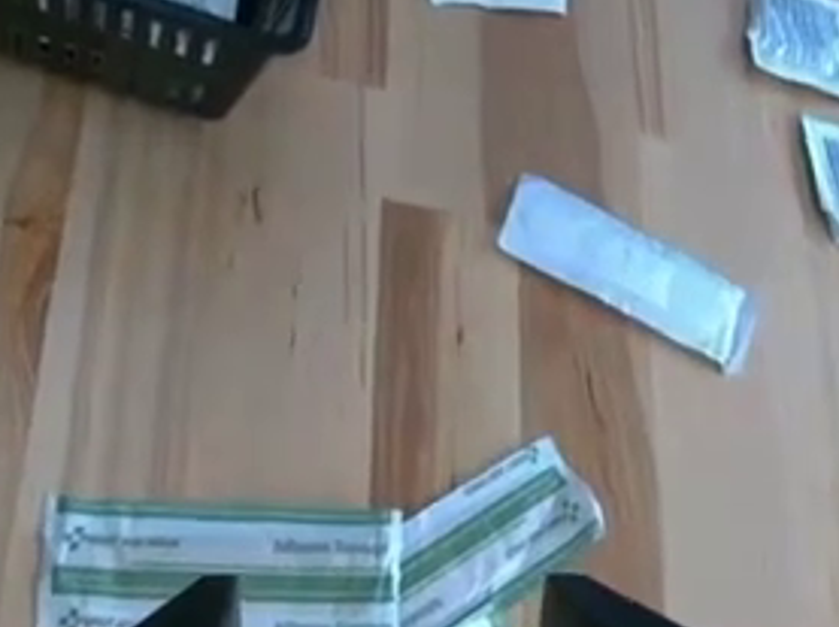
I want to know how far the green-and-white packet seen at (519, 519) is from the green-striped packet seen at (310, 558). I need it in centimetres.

About 6 cm.

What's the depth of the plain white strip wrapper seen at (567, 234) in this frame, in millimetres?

The camera is 304 mm from the plain white strip wrapper seen at (567, 234).

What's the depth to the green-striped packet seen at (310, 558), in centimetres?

Approximately 25 cm.

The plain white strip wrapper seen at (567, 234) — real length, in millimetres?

Approximately 87 mm.

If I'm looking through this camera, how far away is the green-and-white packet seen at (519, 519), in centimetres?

Looks like 27 cm.

